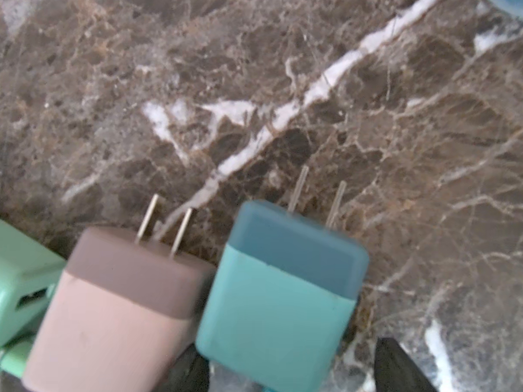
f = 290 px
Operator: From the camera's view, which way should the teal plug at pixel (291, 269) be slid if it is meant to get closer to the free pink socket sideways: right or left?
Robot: Left
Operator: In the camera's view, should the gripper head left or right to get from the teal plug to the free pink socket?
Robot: Left
